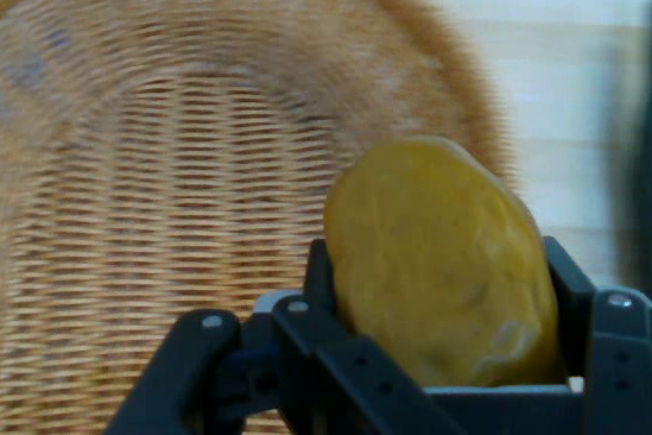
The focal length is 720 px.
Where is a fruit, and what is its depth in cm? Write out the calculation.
Position in the image: (440, 269)
Edges: (333, 278), (543, 253)
Span in the image = sqrt((543 - 333)^2 + (278 - 253)^2) = 211 px
Real span ≈ 4.4 cm
Distance = focal length * real span / span in the image = 720 * 4.4 / 211 = 15.0 cm
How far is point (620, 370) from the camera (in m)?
0.11
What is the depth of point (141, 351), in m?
0.32
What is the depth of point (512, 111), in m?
0.38
